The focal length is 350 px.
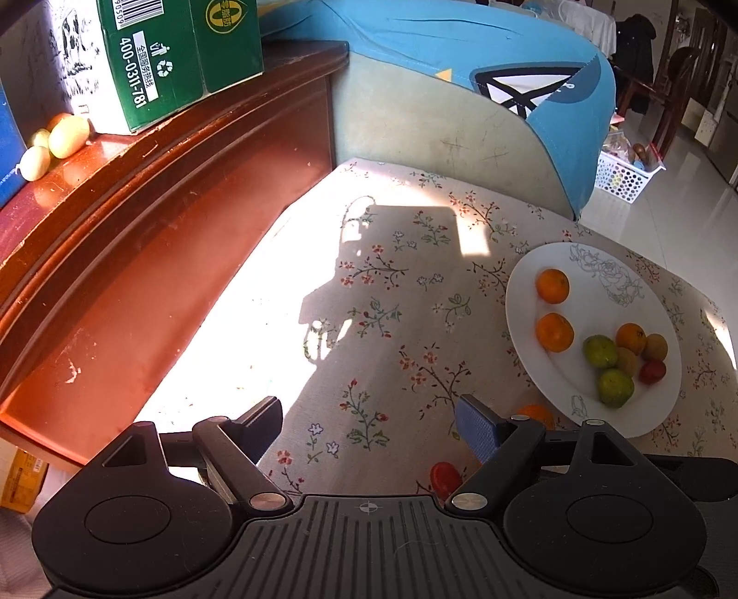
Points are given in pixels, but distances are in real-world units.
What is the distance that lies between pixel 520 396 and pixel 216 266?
0.276 meters

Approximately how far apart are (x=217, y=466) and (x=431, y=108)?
381 mm

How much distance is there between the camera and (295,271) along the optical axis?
1.013ft

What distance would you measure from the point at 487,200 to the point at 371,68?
0.661ft

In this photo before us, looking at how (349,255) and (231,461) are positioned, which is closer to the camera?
(231,461)

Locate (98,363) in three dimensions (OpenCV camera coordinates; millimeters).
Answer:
(-190, 32, 185)

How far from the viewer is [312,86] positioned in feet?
0.971

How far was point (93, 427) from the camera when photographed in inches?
7.38

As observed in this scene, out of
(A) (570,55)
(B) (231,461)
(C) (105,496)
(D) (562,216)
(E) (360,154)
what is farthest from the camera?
(E) (360,154)

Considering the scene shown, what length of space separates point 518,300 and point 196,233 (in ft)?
0.884

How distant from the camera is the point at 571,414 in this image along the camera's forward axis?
0.706 feet

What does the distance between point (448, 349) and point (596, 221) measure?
0.999 meters

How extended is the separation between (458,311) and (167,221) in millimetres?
240

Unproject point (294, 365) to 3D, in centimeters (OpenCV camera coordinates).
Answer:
(-5.7, 3.6, 25.7)

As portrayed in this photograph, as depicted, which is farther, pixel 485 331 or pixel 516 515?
pixel 485 331

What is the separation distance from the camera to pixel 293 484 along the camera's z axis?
206mm

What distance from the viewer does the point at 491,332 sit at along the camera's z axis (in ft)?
0.894

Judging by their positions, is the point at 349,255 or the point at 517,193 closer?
the point at 349,255

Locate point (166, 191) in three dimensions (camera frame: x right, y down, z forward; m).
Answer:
(-0.142, -0.089, 0.199)

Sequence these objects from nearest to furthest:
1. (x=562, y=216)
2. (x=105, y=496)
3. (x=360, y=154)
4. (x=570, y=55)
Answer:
(x=105, y=496), (x=570, y=55), (x=562, y=216), (x=360, y=154)

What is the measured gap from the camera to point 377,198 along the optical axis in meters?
0.364

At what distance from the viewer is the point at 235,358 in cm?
25.9

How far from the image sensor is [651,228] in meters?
0.901
